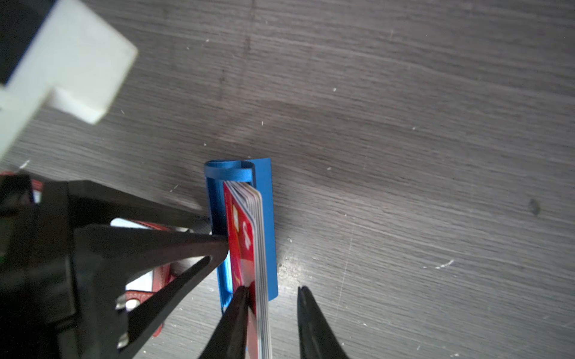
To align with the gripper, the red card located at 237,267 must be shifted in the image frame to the right.
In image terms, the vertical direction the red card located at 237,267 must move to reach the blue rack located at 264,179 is up.
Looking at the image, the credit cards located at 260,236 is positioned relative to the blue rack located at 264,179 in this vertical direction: down.
